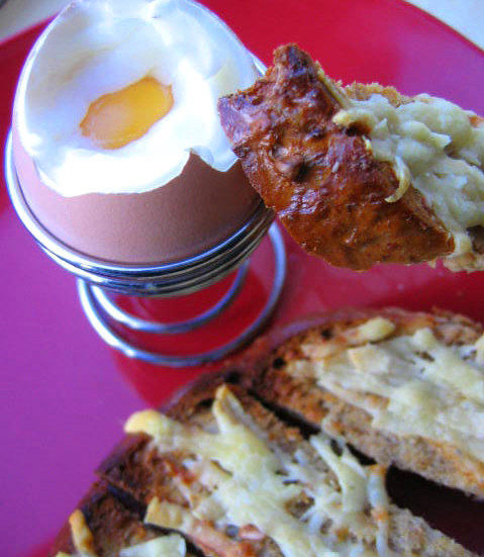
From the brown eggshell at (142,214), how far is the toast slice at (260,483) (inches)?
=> ~2 inches.
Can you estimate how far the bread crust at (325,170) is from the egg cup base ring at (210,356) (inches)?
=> ~3 inches.
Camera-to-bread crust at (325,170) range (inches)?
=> ~6 inches.
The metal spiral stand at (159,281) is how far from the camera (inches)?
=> ~7 inches.
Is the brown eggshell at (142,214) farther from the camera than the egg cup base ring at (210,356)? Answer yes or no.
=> No.
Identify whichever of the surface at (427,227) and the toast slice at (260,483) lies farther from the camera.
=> The toast slice at (260,483).
